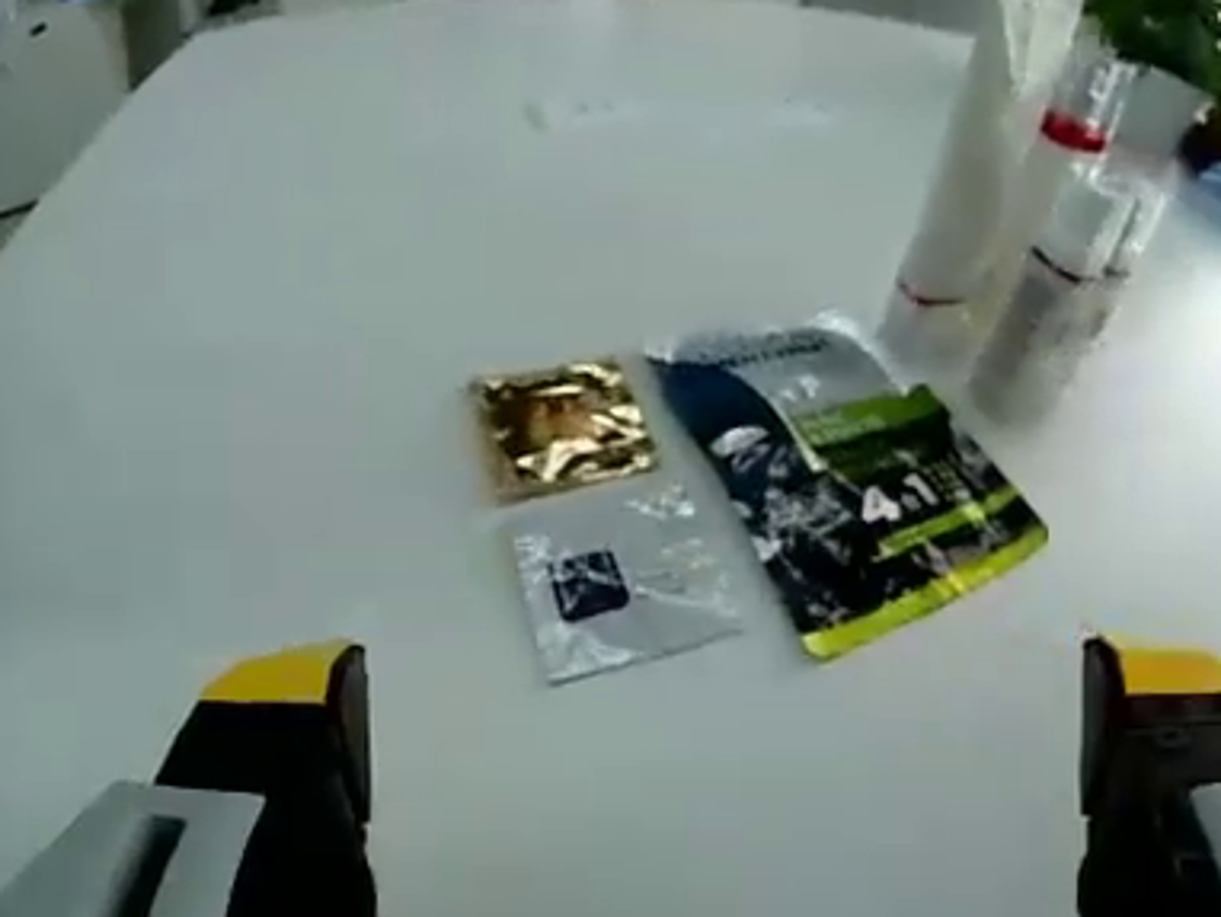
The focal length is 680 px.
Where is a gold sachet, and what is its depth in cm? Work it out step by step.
Position in the image: (567, 423)
Opposite edges: (485, 442), (641, 409)
Apparent size = sqrt((641 - 485)**2 + (442 - 409)**2) = 159 px
Real size ~ 6.2 cm
Depth = focal length * real size / apparent size = 680 * 6.2 / 159 = 26.5 cm
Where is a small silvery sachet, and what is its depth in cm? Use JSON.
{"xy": [615, 583], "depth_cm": 20.5}
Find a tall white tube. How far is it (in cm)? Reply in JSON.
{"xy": [982, 145], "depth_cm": 25.2}
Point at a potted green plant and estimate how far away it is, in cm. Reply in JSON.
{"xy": [1184, 17], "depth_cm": 66.1}
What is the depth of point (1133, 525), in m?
0.254
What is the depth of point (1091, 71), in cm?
25.2
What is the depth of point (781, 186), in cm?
45.1
